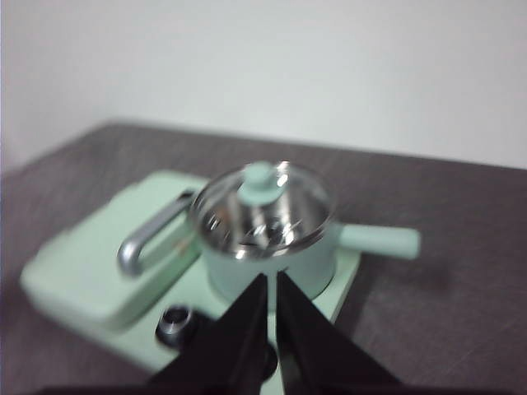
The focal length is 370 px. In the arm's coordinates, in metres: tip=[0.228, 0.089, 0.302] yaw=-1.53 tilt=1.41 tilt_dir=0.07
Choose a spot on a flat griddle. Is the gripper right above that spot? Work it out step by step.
Flat griddle: at (99, 267)
Where the gripper would land: below the picture
Gap right in the picture ≈ -0.220 m
Gap up in the picture ≈ 0.232 m
Picture right, in the arm's axes = (cos(yaw), sin(yaw)) = (cos(-1.53), sin(-1.53)) = (0.041, -0.999)
Picture up, in the arm's axes = (-sin(yaw), cos(yaw)) = (0.999, 0.041)
Move = gap right × picture right + gap up × picture up = -0.220 × (0.041, -0.999) + 0.232 × (0.999, 0.041) = (0.223, 0.229) m
Target = tip + move = (0.228, 0.089) + (0.223, 0.229) = (0.451, 0.318) m
Distance to move = √(0.223² + 0.229²) = 0.320 m
Lined up (within 0.02 m)? 0.320 ≥ 0.02, so no
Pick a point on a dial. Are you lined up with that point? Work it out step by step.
Dial: at (174, 322)
Where the gripper would land: below the picture
Gap right in the picture ≈ -0.122 m
Gap up in the picture ≈ 0.162 m
Picture right, in the arm's axes = (cos(yaw), sin(yaw)) = (cos(-1.53), sin(-1.53)) = (0.041, -0.999)
Picture up, in the arm's axes = (-sin(yaw), cos(yaw)) = (0.999, 0.041)
Move = gap right × picture right + gap up × picture up = -0.122 × (0.041, -0.999) + 0.162 × (0.999, 0.041) = (0.157, 0.129) m
Target = tip + move = (0.228, 0.089) + (0.157, 0.129) = (0.385, 0.218) m
Distance to move = √(0.157² + 0.129²) = 0.203 m
Lined up (within 0.02 m)? 0.203 ≥ 0.02, so no
